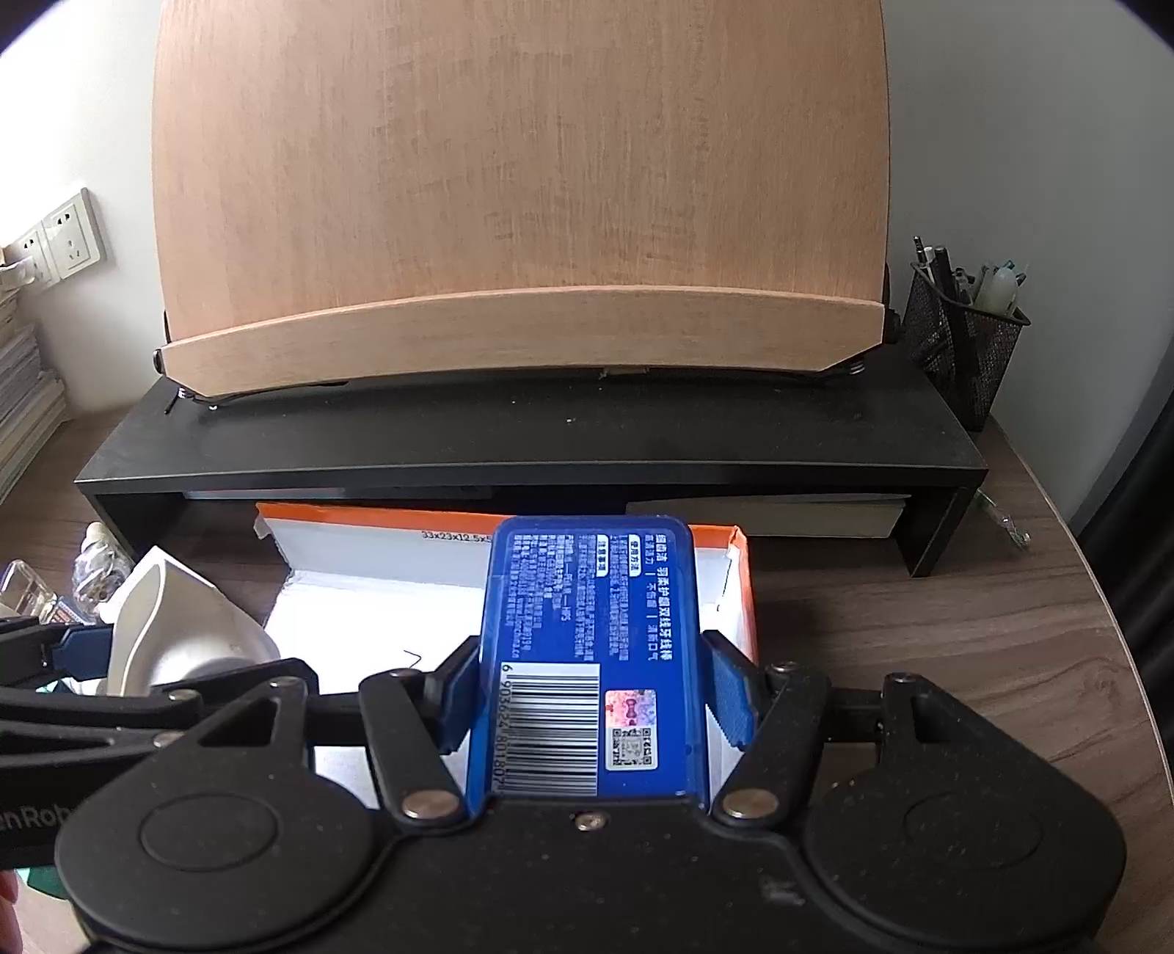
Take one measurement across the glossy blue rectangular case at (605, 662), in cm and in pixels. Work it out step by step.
Physical span ~ 5.0 cm
Edge pixels: (480, 666), (700, 659)
Apparent span = sqrt((700 - 480)**2 + (666 - 659)**2) = 220 px
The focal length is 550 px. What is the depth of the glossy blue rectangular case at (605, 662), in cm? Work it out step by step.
Distance = focal length * physical span / apparent span = 550 * 5.0 / 220 = 12.5 cm
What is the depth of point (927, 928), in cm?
3.2
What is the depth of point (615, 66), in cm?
17.5
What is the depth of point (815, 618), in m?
0.237
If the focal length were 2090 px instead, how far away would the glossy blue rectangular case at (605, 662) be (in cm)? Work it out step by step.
Distance = focal length * physical span / apparent span = 2090 * 5.0 / 220 = 47.5 cm
